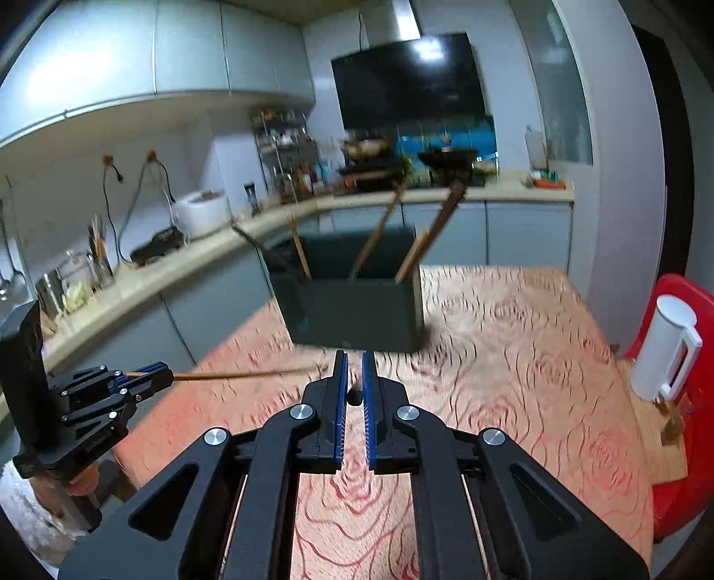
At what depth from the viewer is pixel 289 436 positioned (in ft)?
0.222

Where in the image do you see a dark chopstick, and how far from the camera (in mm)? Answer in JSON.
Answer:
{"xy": [354, 395], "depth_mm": 104}

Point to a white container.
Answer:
(669, 347)

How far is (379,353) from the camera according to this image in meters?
0.388

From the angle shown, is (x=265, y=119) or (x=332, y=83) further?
(x=332, y=83)

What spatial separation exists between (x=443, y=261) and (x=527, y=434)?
1.034 m

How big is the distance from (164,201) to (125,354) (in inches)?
38.75

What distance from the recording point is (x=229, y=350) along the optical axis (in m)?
0.458

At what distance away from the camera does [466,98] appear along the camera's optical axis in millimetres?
1109

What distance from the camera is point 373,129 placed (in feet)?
4.917

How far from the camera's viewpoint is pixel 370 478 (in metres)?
0.217

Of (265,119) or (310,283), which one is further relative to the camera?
(265,119)

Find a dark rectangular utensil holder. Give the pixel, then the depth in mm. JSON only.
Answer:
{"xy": [352, 313], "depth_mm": 369}

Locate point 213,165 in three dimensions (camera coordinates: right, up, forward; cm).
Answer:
(-74.7, 67.5, 120.4)

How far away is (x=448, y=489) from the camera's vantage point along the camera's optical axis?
48 mm

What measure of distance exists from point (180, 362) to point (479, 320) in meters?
0.829

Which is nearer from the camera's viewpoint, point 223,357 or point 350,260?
point 350,260

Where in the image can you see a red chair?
(678, 285)

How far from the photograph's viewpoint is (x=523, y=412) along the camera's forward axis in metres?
0.238

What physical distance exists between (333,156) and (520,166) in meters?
1.213

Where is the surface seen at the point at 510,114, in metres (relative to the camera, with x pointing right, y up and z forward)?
(0.882, 1.007, 1.121)
